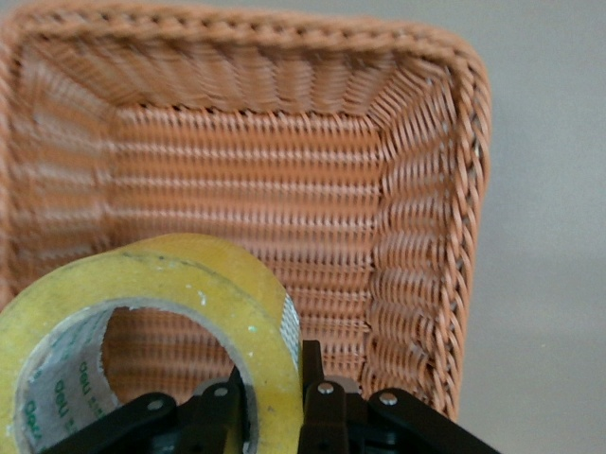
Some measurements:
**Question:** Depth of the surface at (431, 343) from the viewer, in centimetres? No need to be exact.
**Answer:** 19 centimetres.

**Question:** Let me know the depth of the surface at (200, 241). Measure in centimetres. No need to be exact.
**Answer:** 14 centimetres.

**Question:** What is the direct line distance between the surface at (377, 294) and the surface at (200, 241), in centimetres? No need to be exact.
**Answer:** 12 centimetres.

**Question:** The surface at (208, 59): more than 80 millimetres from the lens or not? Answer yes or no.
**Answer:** Yes.

